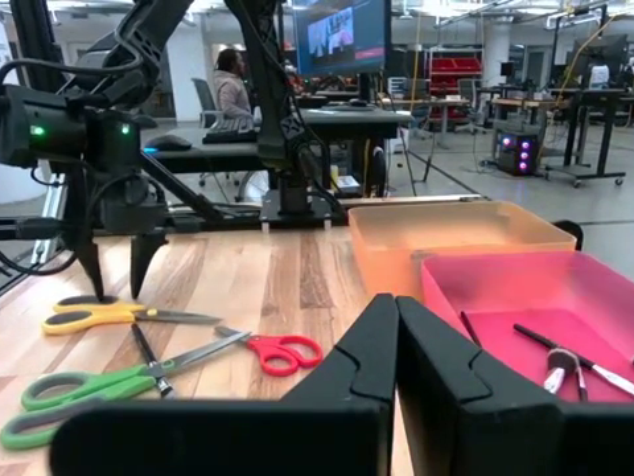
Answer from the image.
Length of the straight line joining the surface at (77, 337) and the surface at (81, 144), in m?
Roughly 0.198 metres.

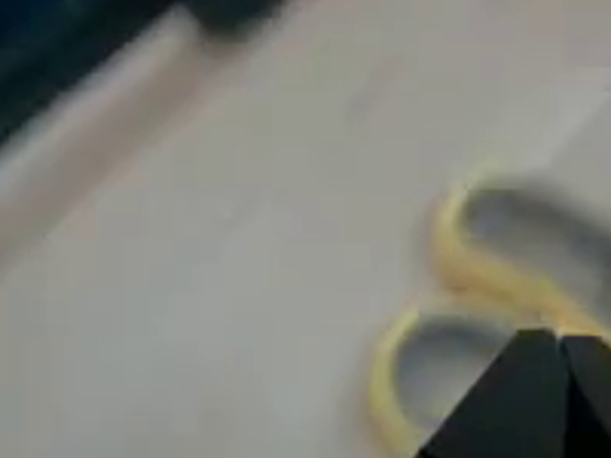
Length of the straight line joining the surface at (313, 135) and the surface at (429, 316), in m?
Roughly 0.054 metres.

